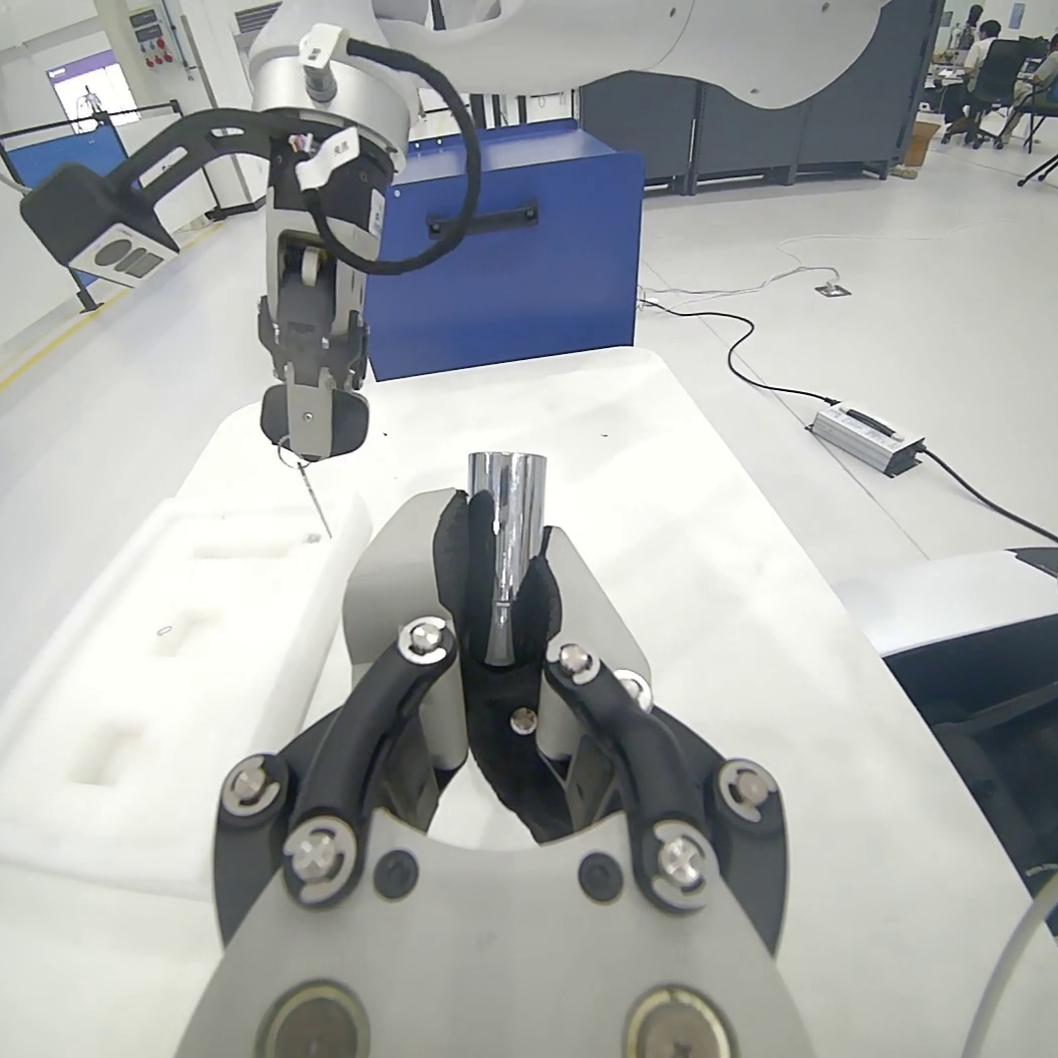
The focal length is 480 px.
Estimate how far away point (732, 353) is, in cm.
184.4
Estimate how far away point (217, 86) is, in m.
4.347
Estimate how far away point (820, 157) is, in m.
3.543
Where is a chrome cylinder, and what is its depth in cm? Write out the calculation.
Position in the image: (505, 483)
Opposite edges: (507, 452), (507, 665)
Span in pixels = 665 - 452 = 213 px
Actual span: about 5.1 cm
Depth = focal length * actual span / span in pixels = 480 * 5.1 / 213 = 11.5 cm
